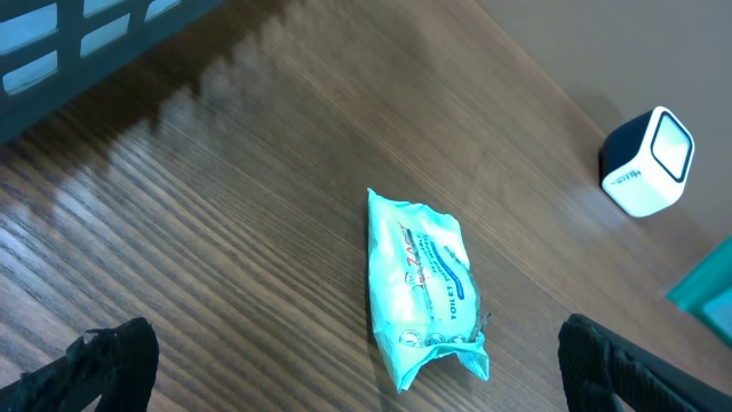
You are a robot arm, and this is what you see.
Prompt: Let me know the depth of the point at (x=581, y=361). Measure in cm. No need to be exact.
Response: 8 cm

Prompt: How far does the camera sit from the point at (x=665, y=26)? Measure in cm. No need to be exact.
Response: 48 cm

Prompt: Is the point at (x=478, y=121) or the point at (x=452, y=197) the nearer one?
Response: The point at (x=452, y=197)

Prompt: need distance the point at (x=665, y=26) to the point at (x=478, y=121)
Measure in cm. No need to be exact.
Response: 32 cm

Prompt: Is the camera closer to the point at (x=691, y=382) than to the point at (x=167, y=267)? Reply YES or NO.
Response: YES

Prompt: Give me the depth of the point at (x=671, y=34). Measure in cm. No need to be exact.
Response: 49 cm

